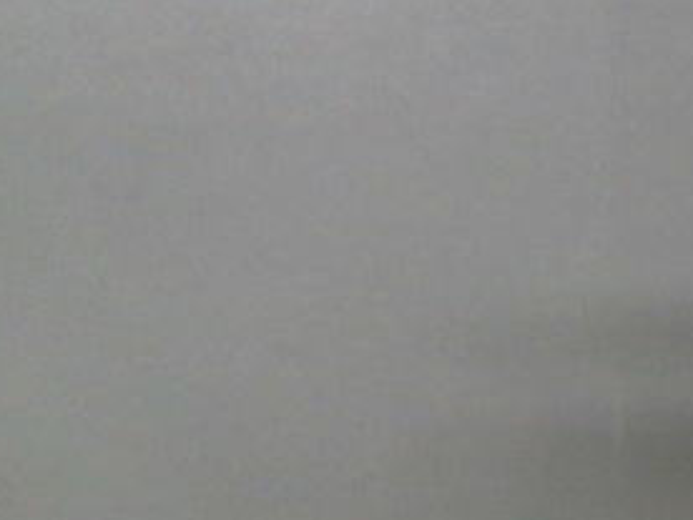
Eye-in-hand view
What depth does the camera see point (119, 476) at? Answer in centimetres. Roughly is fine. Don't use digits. Sixty-three centimetres
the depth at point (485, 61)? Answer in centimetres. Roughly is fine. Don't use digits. Fifty-four centimetres
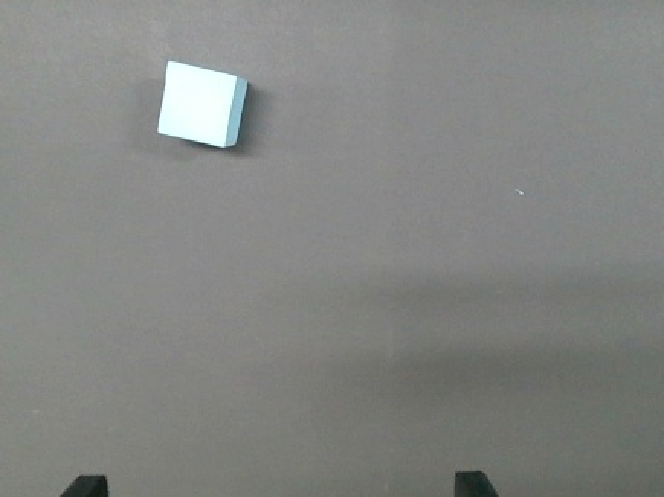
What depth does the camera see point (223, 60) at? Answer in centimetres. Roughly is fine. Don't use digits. Fifty-five centimetres
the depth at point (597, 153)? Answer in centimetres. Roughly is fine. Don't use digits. Fifty-six centimetres
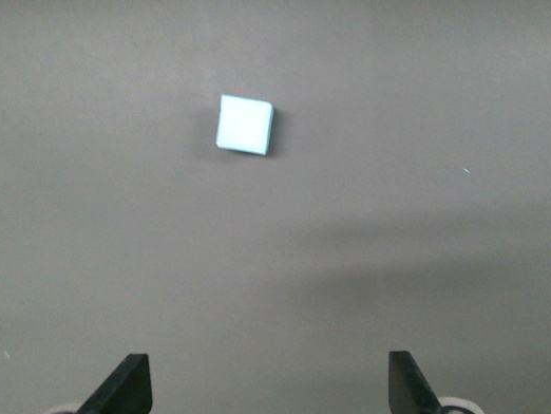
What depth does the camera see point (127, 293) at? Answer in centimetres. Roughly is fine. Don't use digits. Fifty-nine centimetres
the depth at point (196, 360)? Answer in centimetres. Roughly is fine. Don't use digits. Sixty-one centimetres
